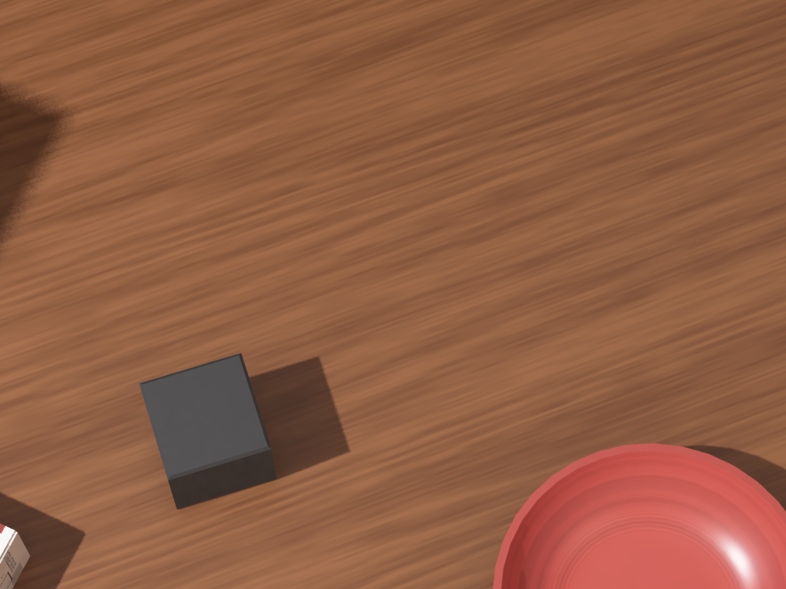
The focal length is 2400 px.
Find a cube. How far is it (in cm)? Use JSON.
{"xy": [209, 431], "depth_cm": 89.2}
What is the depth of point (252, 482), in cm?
92.0
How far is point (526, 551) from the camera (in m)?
0.898
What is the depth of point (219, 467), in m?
0.891
